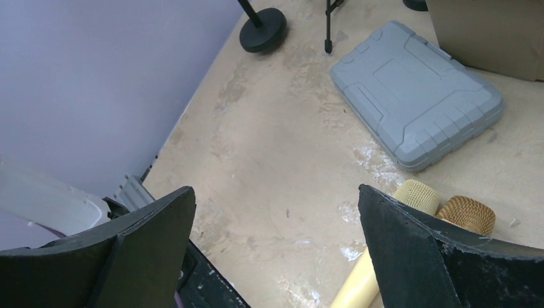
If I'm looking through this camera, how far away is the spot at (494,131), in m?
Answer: ~0.303 metres
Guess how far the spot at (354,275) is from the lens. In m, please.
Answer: ~0.300 metres
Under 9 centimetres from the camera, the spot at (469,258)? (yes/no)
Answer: yes
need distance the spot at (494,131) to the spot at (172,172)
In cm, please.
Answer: ~59.3 centimetres
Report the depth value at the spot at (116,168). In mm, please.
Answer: ~713 millimetres
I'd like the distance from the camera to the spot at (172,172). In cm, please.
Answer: ~64.4 centimetres
